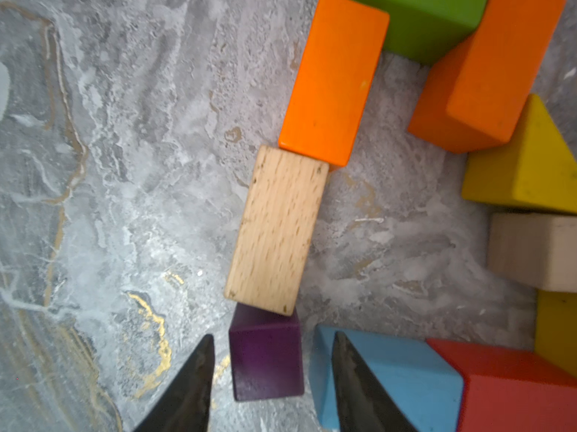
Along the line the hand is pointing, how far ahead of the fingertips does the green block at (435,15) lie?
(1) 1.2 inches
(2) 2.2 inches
(2) 2.2 inches
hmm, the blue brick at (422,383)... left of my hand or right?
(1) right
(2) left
(1) right
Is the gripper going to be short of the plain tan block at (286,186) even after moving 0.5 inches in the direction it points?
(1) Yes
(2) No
(1) Yes
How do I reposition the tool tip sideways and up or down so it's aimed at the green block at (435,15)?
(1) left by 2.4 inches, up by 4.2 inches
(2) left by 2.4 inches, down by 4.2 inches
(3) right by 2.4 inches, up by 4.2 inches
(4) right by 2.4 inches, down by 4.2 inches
(3) right by 2.4 inches, up by 4.2 inches
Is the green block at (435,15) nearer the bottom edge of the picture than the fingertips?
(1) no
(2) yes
(1) no
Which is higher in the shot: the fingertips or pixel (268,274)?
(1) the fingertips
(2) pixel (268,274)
(2) pixel (268,274)
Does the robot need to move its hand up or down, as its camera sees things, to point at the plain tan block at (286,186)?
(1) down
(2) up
(2) up
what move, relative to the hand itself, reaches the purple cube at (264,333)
Left by 0.2 inches, up by 0.1 inches, forward by 0.1 inches
